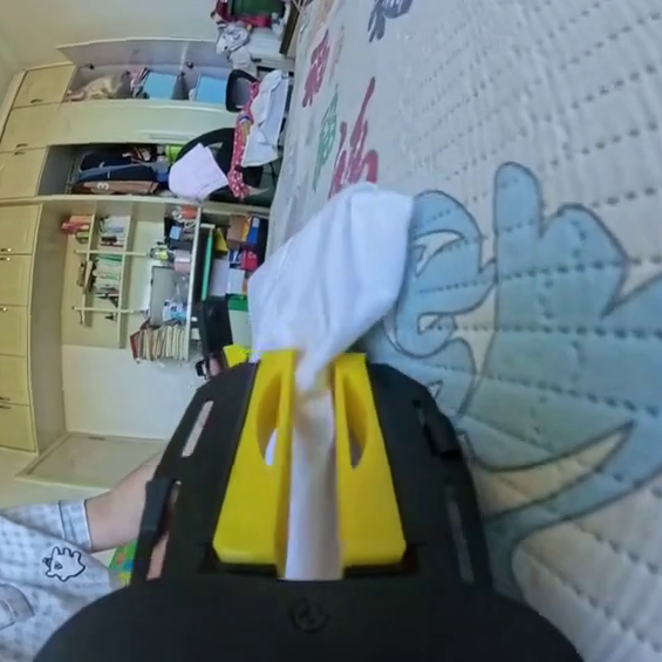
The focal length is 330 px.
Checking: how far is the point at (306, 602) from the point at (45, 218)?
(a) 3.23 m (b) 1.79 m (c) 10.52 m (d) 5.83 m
(a)
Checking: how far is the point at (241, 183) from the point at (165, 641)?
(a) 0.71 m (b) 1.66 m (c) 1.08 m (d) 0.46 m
(b)
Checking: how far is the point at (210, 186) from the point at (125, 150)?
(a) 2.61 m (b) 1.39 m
(b)
